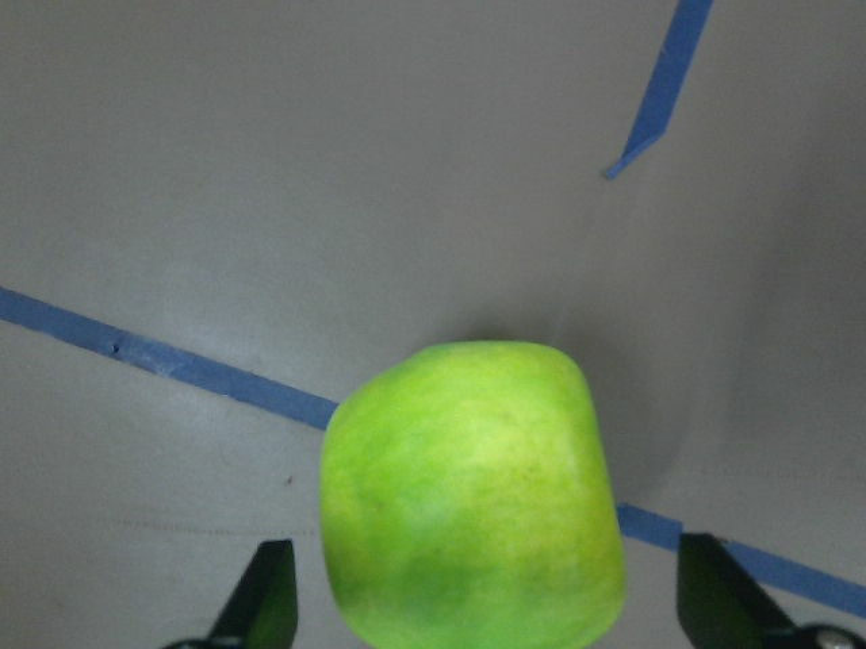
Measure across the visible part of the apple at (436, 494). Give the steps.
Real size ≈ 6.4 cm
Edges: (321, 494), (610, 494)
Apparent size = 610 - 321 = 289 px
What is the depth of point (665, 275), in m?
0.20
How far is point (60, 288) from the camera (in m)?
0.20
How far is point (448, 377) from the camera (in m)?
0.14
